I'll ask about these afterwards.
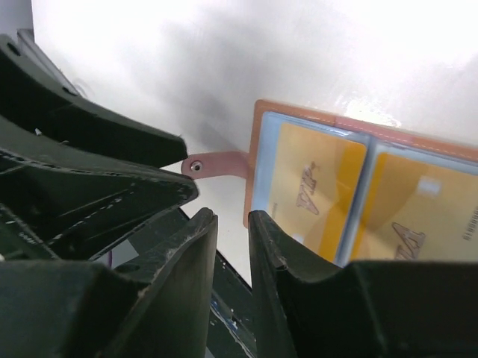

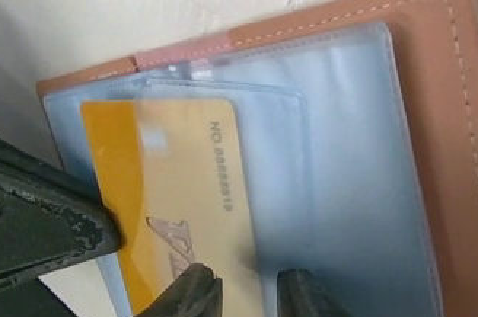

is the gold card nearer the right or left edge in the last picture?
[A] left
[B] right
A
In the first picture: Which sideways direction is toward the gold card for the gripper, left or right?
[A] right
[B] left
A
